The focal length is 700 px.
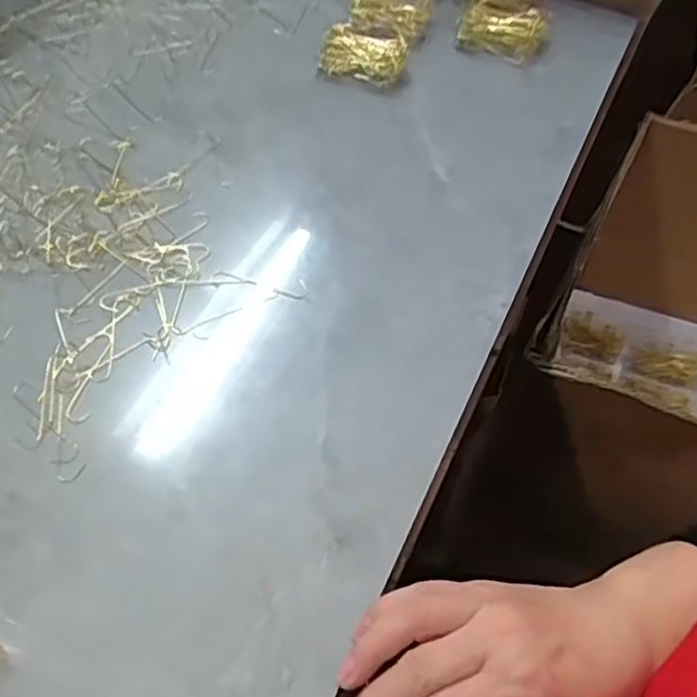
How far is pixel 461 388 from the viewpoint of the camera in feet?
1.382

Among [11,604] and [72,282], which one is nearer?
[11,604]

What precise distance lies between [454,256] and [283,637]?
0.274 meters

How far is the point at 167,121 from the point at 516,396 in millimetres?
418

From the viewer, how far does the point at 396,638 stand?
0.309 meters

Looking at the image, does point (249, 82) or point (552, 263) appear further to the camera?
point (552, 263)

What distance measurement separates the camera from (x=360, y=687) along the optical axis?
31.1 cm

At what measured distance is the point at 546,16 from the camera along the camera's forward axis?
621mm

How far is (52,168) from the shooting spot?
52.0cm

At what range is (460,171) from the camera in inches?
20.61

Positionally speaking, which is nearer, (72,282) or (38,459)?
(38,459)

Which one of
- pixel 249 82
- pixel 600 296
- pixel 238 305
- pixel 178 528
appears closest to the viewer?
pixel 178 528

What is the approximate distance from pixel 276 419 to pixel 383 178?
0.213m

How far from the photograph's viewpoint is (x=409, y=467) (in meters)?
0.390

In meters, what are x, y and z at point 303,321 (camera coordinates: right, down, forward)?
(-0.029, -0.016, 0.444)

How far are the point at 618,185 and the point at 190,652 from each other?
636 millimetres

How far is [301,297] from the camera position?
45.3 cm

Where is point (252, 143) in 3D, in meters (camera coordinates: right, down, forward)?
(-0.073, -0.155, 0.542)

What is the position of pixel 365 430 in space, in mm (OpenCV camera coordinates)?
(10, 48, 402)

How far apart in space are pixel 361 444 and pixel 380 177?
0.218 metres

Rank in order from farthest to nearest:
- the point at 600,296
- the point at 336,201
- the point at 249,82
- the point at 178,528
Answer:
the point at 600,296
the point at 249,82
the point at 336,201
the point at 178,528

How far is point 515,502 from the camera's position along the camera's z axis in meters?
0.756

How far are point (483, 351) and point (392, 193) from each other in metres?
0.147
